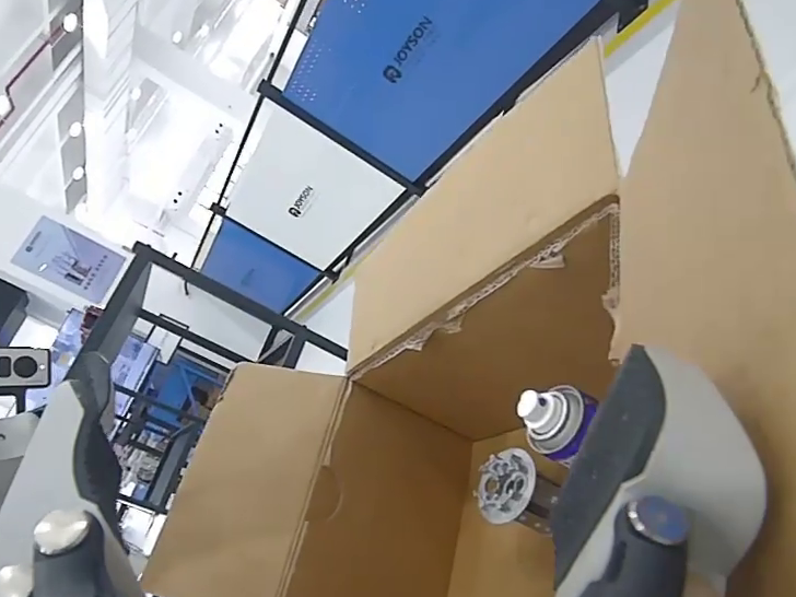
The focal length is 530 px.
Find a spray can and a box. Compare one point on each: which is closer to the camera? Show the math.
Spray can: pixel (558, 414), depth ≈ 28.1 cm
Box: pixel (325, 515), depth ≈ 44.6 cm
Compare the depths: 28.1 < 44.6
Closer: spray can
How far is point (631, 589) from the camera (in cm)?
6.7
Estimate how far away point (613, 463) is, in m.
0.09
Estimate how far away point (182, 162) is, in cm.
576.4
